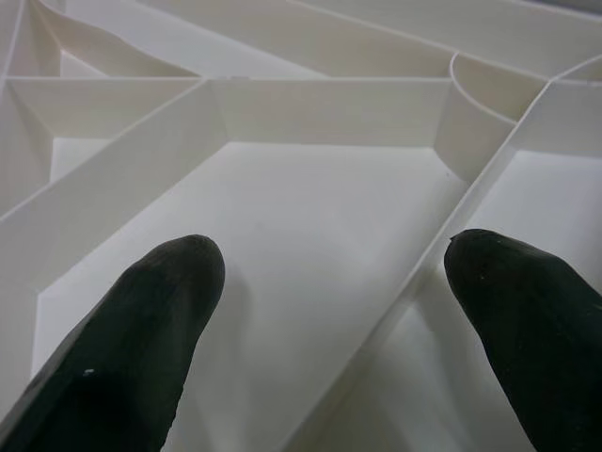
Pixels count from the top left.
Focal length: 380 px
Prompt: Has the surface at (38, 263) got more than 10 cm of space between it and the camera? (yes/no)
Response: yes

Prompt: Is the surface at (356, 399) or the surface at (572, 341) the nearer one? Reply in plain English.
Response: Of the surface at (356, 399) and the surface at (572, 341), the lower depth value goes to the surface at (572, 341).

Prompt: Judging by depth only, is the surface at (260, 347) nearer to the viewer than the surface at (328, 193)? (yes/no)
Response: yes

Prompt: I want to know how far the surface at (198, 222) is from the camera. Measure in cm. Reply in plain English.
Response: The range from the camera to the surface at (198, 222) is 15.0 cm.

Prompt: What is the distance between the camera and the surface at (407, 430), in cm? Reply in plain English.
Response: The surface at (407, 430) has a depth from the camera of 10.0 cm.

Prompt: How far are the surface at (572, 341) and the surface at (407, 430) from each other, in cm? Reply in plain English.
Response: The Euclidean distance from the surface at (572, 341) to the surface at (407, 430) measures 5.6 cm.

